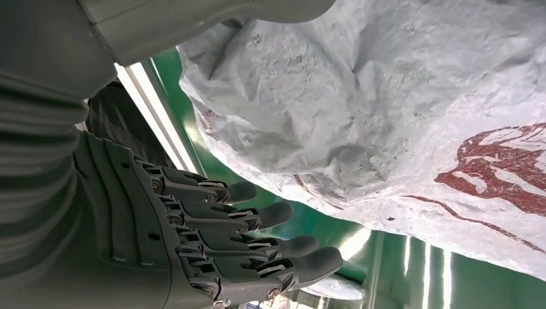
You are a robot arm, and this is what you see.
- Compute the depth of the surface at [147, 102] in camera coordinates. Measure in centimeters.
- Along the camera's viewing axis, the surface at [147, 102] is 29.2 cm out.
